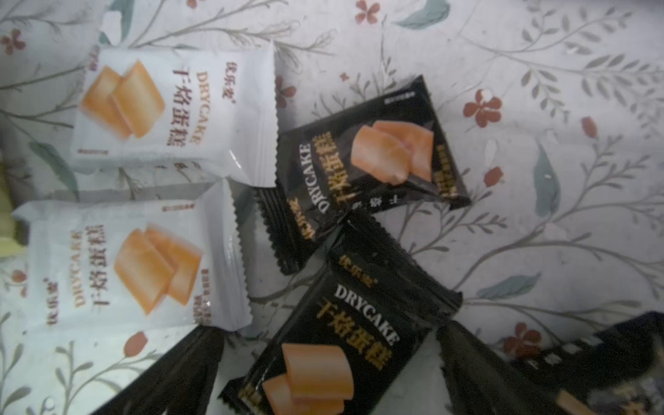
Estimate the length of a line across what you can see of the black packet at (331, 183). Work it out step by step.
Physical size ≈ 7.8 cm
Edges: (262, 211), (446, 139)
Size in pixels = √((446 − 262)² + (211 − 139)²) = 198 px
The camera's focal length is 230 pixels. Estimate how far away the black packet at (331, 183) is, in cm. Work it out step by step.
Depth = focal length × physical size / size in pixels = 230 × 7.8 / 198 = 9.1 cm
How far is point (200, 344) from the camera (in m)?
0.085
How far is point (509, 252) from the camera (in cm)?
10.3
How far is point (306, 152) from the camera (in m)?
0.093
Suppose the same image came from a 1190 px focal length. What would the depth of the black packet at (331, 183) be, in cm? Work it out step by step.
Depth = focal length × physical size / size in pixels = 1190 × 7.8 / 198 = 46.9 cm
